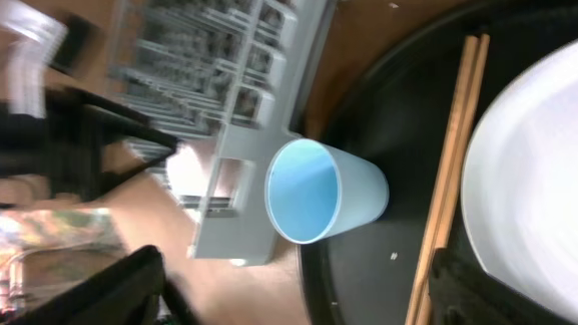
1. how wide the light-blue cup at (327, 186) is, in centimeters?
9.4 centimeters.
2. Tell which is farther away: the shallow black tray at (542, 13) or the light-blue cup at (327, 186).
The light-blue cup.
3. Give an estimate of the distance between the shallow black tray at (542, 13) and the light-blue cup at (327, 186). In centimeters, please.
19.8 centimeters.
